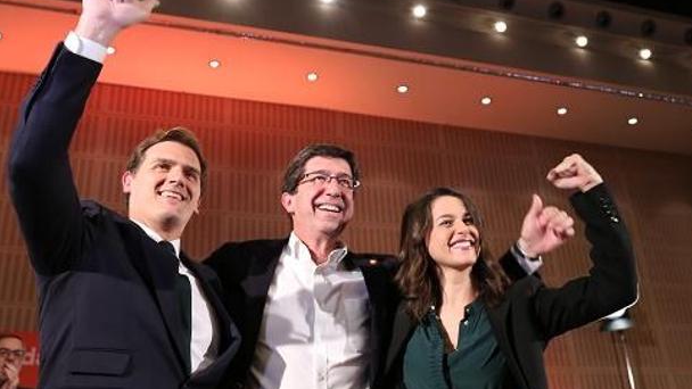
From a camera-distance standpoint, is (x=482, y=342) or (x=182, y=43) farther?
(x=182, y=43)

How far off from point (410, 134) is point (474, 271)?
5.77 m

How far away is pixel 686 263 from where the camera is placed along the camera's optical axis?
8.54m

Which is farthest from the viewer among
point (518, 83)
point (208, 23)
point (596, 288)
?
point (518, 83)

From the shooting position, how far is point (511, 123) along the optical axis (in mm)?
8301

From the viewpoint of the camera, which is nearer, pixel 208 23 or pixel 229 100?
pixel 208 23

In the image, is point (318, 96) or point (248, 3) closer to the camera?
point (248, 3)

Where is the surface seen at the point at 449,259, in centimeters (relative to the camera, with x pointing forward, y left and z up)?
(232, -37, -23)

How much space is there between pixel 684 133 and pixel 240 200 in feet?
19.6

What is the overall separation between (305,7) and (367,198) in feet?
7.36

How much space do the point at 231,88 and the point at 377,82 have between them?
1.64m

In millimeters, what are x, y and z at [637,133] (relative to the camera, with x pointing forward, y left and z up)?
(8704, -3835, 798)

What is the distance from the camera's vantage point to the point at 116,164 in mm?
6738

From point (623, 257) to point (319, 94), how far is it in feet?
19.0

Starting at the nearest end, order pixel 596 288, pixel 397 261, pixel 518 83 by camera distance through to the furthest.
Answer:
pixel 596 288, pixel 397 261, pixel 518 83

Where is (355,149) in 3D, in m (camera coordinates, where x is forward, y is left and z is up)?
(7.71, -0.11, 0.53)

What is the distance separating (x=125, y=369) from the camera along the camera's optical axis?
1.55m

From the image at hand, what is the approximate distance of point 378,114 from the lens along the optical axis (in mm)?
7993

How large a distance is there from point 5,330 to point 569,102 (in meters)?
6.57

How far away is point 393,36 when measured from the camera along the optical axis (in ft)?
22.2

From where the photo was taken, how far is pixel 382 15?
6859mm

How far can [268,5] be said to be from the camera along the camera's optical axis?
21.2 ft

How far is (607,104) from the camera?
791 cm
